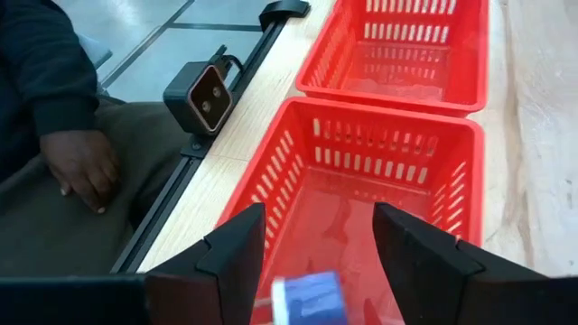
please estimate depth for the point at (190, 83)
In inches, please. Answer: 8.7
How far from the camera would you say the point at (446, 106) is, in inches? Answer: 6.2
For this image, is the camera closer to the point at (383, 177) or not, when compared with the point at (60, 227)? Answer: Yes.
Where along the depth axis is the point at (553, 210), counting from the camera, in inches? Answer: 6.8
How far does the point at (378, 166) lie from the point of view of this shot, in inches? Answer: 7.7
